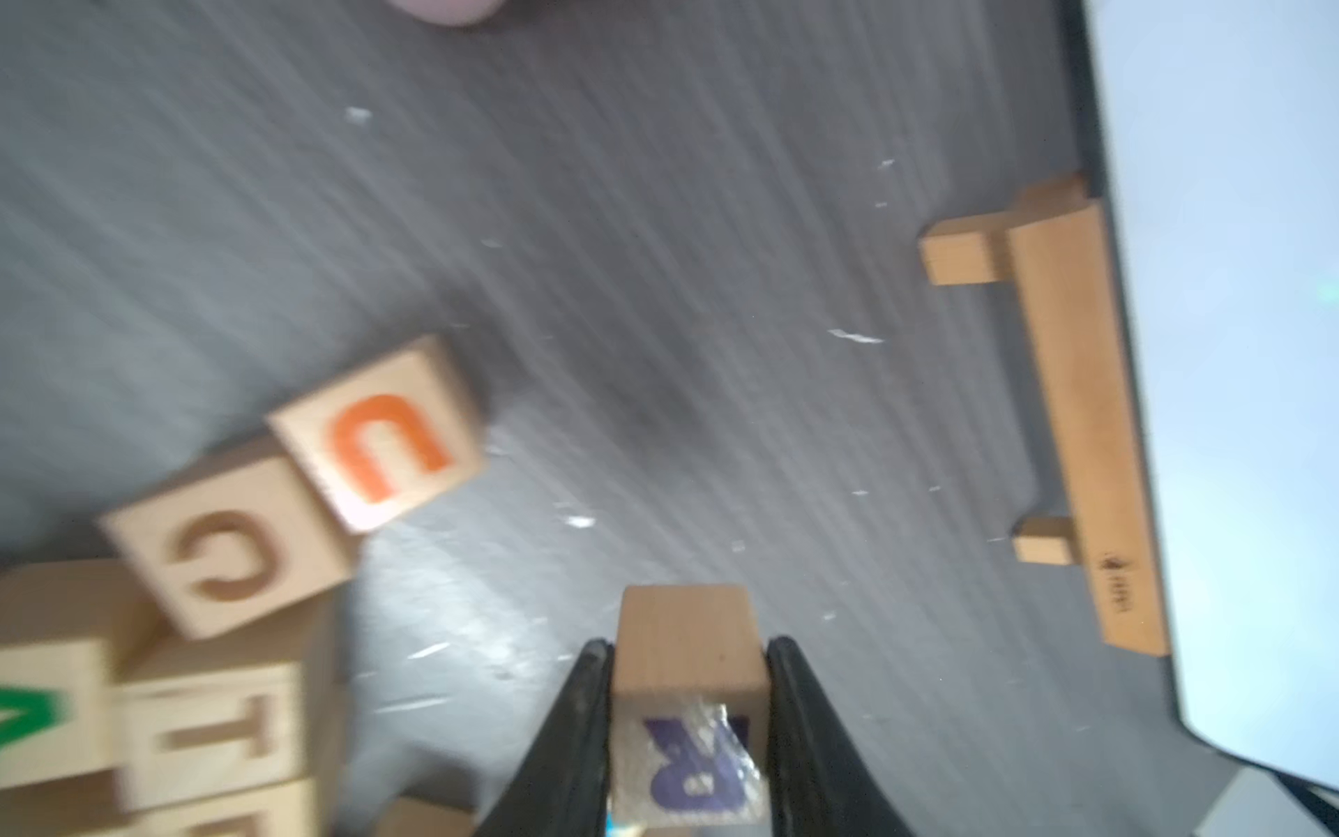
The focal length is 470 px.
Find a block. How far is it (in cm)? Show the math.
Pixel: (383, 437)
Endpoints: (351, 372), (419, 505)
Apparent span = sqrt((419 - 351)^2 + (505 - 372)^2) = 149 px
Real span ≈ 3.0 cm
Distance from the camera = focal length * real span / apparent span = 470 * 3.0 / 149 = 9.5 cm
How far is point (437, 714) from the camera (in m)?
0.147
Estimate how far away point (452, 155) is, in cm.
11.5
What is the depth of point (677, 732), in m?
0.075
